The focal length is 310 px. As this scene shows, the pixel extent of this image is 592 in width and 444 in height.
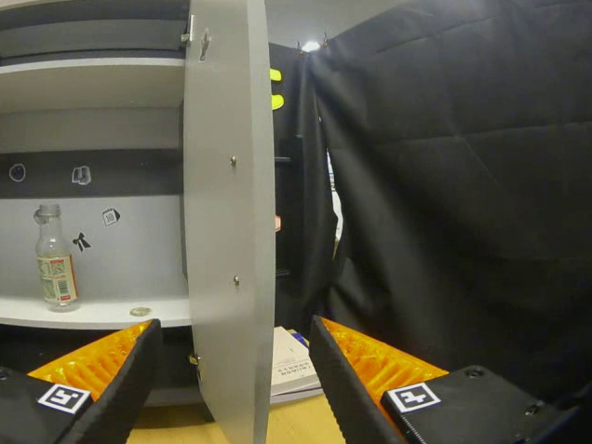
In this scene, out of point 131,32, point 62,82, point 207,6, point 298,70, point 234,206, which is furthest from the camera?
point 298,70

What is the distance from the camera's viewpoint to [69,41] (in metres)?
0.378

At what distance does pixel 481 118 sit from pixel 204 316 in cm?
78.0

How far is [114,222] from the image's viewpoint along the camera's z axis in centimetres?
57.3

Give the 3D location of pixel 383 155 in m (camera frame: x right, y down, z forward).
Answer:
(0.292, -0.233, 0.915)

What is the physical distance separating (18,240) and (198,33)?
27.31 inches

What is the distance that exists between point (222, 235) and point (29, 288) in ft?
2.309

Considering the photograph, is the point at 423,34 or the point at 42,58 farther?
the point at 423,34

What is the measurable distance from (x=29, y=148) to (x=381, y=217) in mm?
1043

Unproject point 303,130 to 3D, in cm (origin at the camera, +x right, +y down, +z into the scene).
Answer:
(4.1, -41.3, 114.6)

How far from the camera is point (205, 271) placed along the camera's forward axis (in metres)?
0.311

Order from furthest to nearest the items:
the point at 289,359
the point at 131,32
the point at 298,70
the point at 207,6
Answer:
the point at 298,70 > the point at 289,359 > the point at 131,32 > the point at 207,6

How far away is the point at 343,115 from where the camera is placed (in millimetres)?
1047

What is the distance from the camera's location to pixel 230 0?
0.182 metres

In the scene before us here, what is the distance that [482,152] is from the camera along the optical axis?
636mm

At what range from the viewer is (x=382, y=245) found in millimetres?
967

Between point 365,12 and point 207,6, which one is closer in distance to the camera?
point 207,6

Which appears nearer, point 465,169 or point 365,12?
point 465,169

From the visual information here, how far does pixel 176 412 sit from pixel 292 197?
0.873 meters

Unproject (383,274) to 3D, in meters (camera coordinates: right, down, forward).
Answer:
(0.296, 0.199, 0.961)

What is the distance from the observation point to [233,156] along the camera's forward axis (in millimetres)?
202

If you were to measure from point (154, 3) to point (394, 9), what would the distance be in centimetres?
81.6

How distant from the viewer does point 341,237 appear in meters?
1.187
